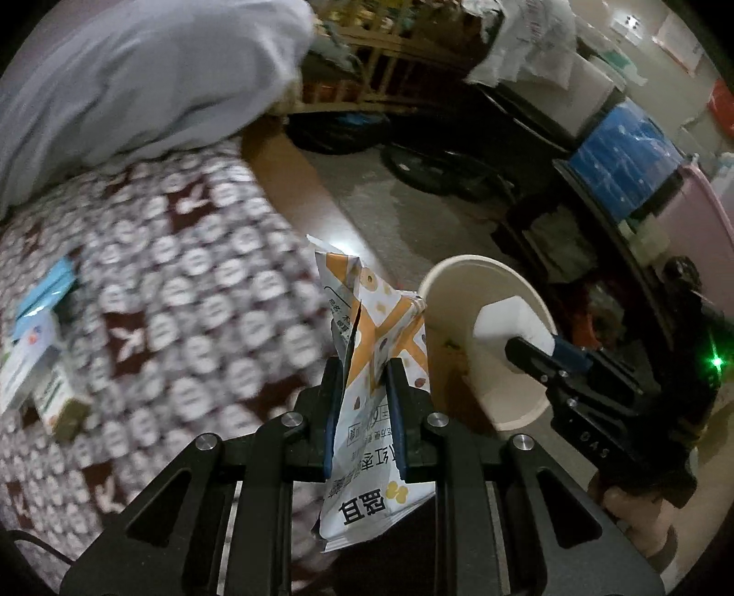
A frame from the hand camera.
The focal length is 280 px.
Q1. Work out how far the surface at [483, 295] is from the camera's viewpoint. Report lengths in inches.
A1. 19.2

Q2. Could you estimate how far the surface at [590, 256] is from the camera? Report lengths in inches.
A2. 29.0

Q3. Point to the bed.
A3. [193, 275]

